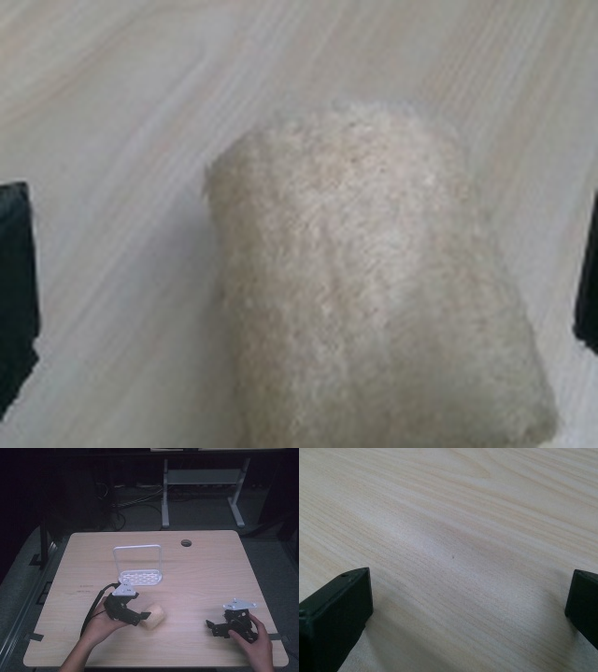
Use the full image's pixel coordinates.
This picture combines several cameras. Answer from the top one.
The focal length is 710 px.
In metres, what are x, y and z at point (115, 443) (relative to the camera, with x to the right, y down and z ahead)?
(-0.044, 0.052, 0.167)

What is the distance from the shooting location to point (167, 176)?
0.667 ft

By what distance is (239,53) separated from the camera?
0.751ft

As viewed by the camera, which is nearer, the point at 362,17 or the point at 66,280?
the point at 66,280

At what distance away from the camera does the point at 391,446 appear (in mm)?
120

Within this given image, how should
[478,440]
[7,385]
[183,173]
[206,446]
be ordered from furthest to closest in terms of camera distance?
1. [183,173]
2. [206,446]
3. [478,440]
4. [7,385]

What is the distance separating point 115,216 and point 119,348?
0.127ft

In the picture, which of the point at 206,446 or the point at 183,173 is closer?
the point at 206,446

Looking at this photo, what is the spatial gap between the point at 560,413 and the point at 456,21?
136 mm

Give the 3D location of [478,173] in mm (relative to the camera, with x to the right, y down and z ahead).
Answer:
(54, -16, 219)

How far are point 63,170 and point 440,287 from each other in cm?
11.8

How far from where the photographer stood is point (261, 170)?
14.6cm

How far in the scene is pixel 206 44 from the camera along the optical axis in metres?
0.23

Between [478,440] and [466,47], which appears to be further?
[466,47]

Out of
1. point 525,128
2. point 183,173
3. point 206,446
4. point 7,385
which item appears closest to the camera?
point 7,385

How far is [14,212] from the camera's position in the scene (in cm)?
8.7

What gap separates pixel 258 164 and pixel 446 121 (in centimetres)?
10.0

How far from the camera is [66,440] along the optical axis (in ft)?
0.55

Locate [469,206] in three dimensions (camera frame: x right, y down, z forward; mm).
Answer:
(35, -4, 148)

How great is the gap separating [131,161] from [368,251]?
9.7cm

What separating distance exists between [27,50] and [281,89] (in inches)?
3.26

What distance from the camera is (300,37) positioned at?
236mm

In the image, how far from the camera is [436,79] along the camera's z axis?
9.27 inches
